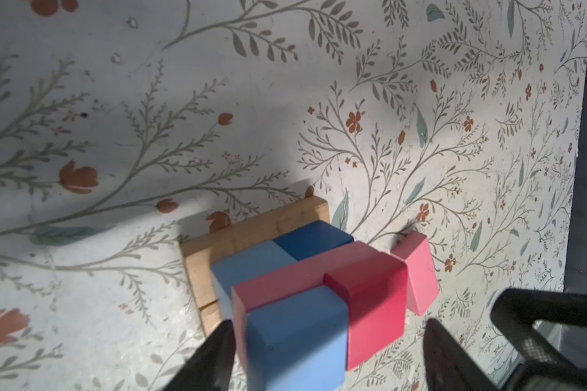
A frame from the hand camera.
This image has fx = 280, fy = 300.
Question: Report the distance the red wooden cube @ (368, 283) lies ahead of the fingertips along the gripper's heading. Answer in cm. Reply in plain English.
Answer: Looks like 1.2 centimeters.

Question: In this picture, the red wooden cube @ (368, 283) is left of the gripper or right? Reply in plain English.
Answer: Right, I think.

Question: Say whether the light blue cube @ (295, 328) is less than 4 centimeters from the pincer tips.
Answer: yes

